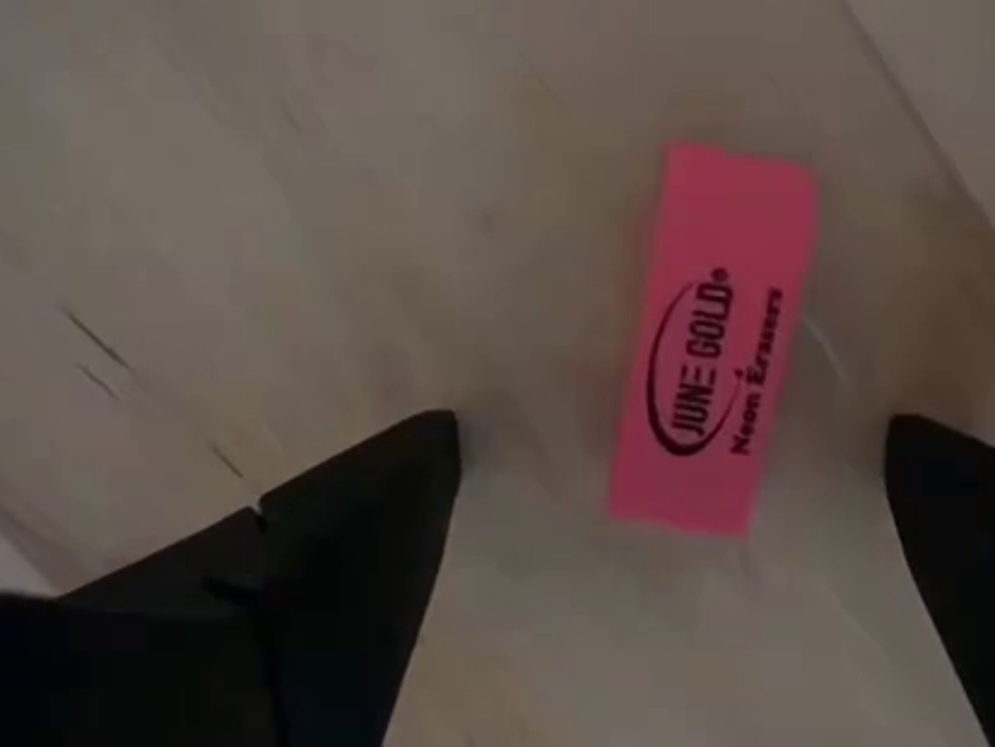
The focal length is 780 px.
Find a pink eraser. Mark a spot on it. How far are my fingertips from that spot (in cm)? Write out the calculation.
Where the fingertips would meet: pixel (686, 457), depth ≈ 11.0 cm
Pink eraser: pixel (736, 208), depth ≈ 10.4 cm
Ahead = object depth - fingertip depth = 10.4 - 11.0 = -0.6 cm
Right of the fingertips ≈ 0.6 cm
Down from the fingertips ≈ -3.4 cm
Total distance = √(ahead² + right² + down²) = √((-0.6)² + 0.6² + (-3.4)²) = 3.5 cm
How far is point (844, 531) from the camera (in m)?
0.12
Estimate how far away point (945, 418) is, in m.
0.11
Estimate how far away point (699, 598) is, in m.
0.12
